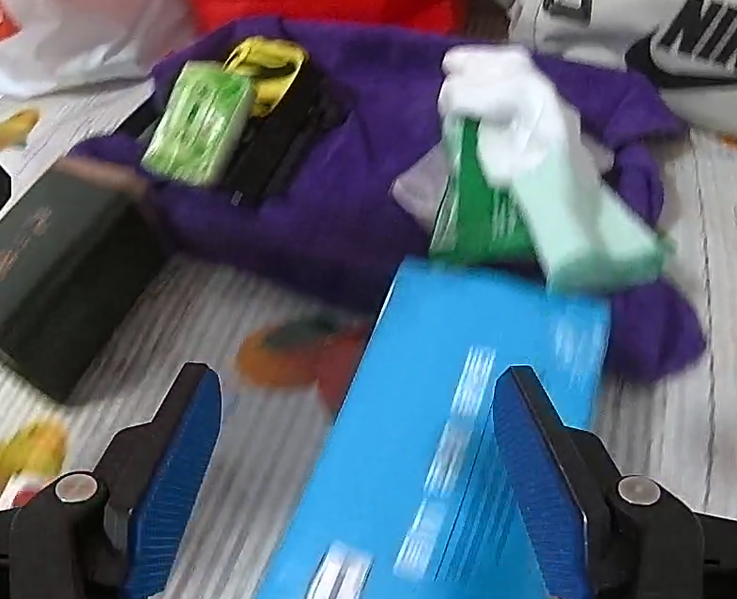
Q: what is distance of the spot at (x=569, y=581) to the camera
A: 7.3 centimetres
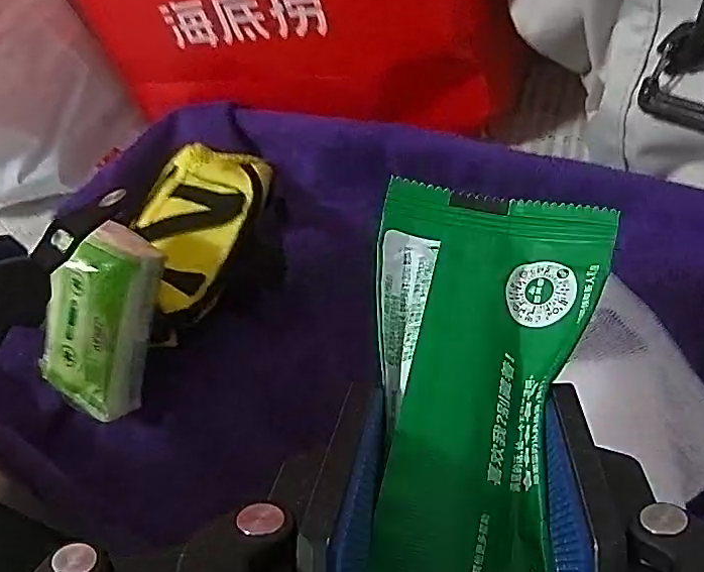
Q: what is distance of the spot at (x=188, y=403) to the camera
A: 25.7 centimetres
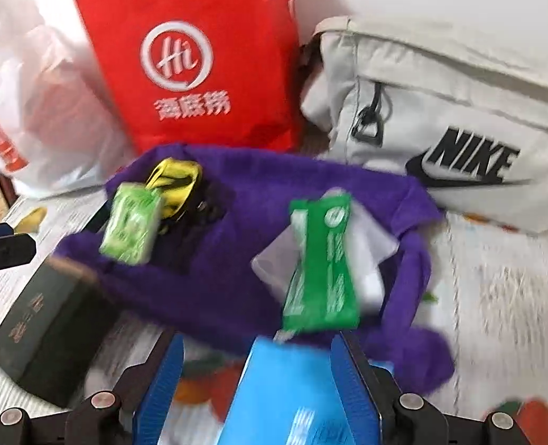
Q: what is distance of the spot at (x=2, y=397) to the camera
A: 21.1 centimetres
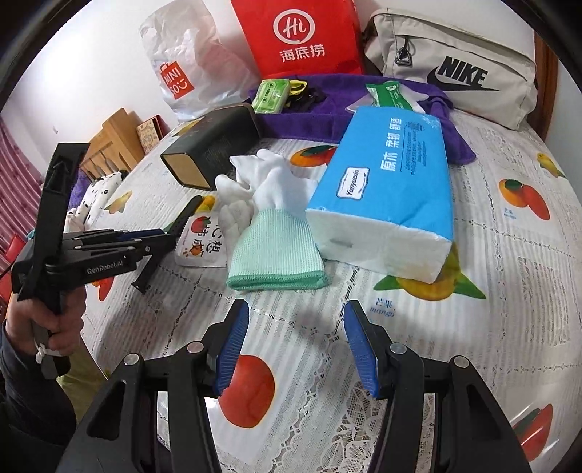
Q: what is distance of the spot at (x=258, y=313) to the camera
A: 15.7 centimetres
